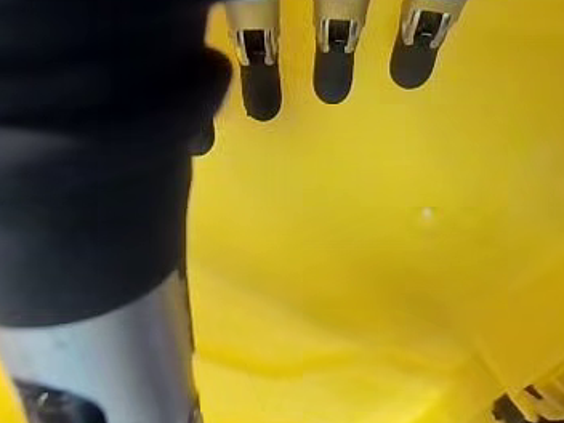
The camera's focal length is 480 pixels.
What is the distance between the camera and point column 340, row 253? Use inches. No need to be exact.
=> 8 in
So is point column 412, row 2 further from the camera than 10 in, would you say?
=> no
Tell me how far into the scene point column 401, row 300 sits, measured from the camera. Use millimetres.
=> 228 mm
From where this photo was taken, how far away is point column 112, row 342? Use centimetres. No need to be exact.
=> 7 cm
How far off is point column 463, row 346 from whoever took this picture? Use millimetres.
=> 246 mm
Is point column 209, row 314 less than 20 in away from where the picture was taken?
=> yes
